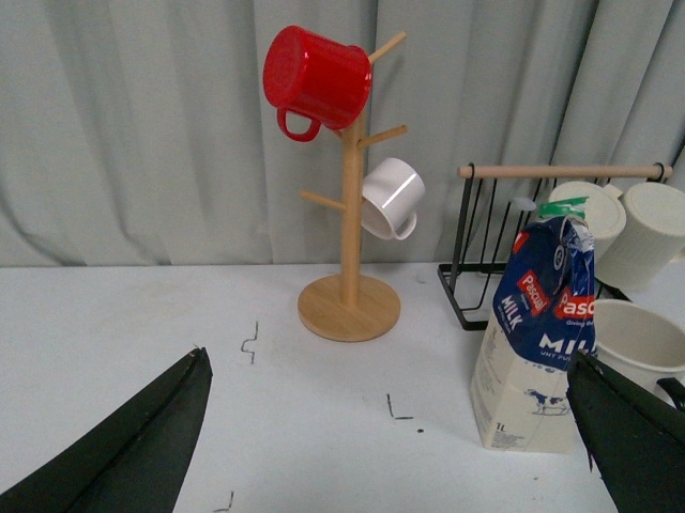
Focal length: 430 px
How distant is the spot at (31, 308) from the spot at (25, 160)?
(1) 181 millimeters
(2) 558 millimeters
(3) 264 millimeters
(4) 383 millimeters
(1) 181 millimeters
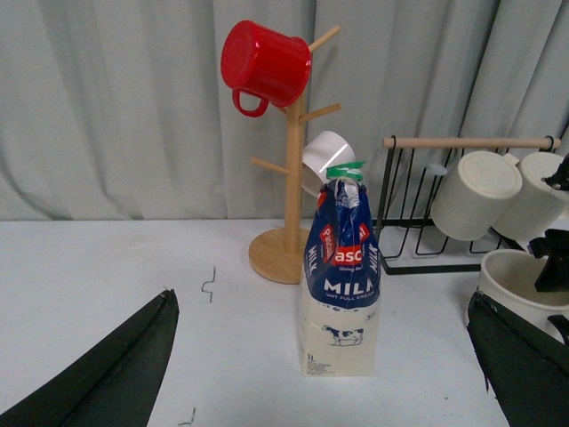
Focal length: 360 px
How distant is the spot at (428, 369) from the spot at (296, 265)?
(1) 308 millimeters
(2) 95 millimeters
(3) 141 millimeters
(4) 208 millimeters
(4) 208 millimeters
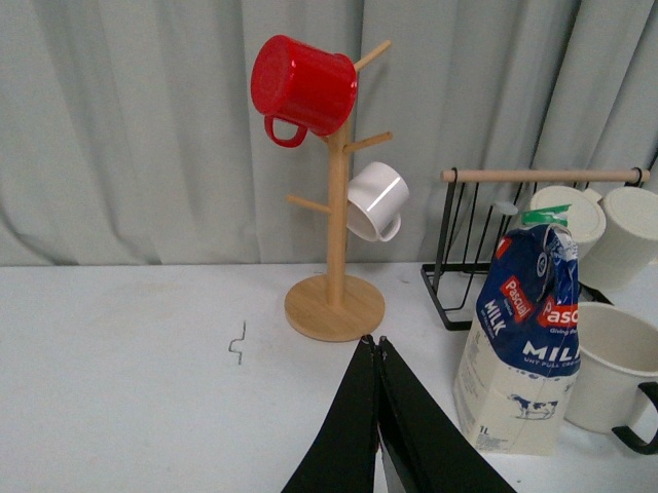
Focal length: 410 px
How distant is the spot at (584, 456) from the spot at (621, 52)?
(1) 286 millimeters
(2) 421 millimeters
(2) 421 millimeters
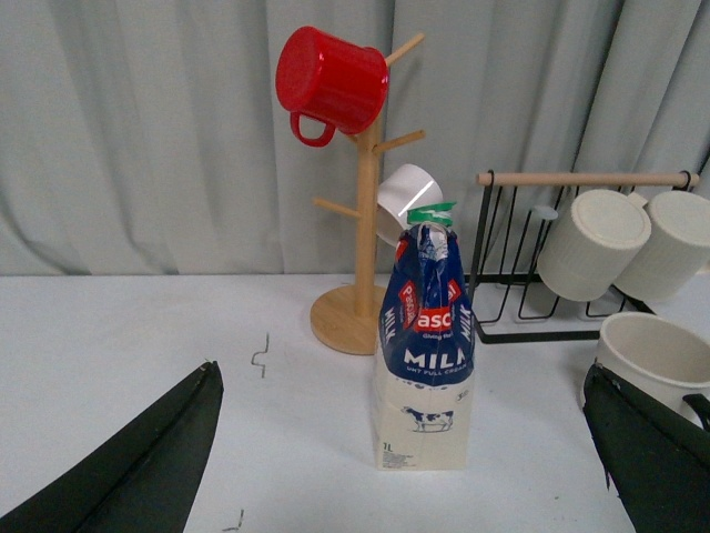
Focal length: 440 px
How distant is the spot at (95, 100) from the spot at (358, 481)?
(1) 239 millimeters
(2) 124 millimeters
(3) 459 millimeters
(3) 459 millimeters
